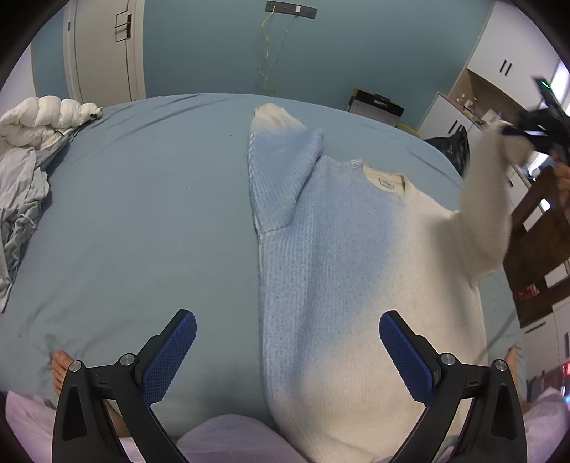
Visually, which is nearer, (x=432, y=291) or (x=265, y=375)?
(x=265, y=375)

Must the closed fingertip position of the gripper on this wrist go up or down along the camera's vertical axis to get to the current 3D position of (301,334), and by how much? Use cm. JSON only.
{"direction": "down", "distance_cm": 9.8}

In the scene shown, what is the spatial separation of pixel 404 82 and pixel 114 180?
7.331 ft

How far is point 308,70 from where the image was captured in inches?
51.66

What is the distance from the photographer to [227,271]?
0.364 meters

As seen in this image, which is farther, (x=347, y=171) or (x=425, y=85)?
(x=425, y=85)

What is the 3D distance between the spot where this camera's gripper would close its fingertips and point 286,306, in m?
0.209

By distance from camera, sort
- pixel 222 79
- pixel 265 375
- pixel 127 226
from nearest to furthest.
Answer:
pixel 265 375 < pixel 127 226 < pixel 222 79

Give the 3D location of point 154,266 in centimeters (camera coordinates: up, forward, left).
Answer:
(-3.3, 33.5, 23.0)

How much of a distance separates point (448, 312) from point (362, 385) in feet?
0.940

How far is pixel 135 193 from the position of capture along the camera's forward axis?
0.398 m

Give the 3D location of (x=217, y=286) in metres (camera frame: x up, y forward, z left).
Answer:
(-0.065, 0.346, 0.114)

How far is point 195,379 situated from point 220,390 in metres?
0.040

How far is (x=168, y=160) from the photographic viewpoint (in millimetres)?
464

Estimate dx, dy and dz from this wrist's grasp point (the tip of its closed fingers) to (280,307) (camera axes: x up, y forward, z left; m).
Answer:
(-0.056, 0.199, 0.009)

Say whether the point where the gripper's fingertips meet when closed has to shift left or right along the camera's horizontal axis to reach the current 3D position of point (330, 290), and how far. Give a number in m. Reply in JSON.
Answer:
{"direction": "right", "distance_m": 0.076}

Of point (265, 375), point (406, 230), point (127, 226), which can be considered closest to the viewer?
point (265, 375)

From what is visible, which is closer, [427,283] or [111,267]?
[111,267]

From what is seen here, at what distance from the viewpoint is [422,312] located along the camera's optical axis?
0.391 m

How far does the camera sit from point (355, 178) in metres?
0.548

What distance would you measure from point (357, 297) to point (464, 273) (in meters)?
0.384

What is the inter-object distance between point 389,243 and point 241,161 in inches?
15.71

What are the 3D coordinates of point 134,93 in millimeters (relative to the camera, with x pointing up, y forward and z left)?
(1298, 1181, 1281)

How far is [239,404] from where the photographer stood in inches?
10.15

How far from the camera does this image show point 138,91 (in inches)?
46.49

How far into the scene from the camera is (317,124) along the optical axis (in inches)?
27.05

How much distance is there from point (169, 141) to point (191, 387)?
0.588 m
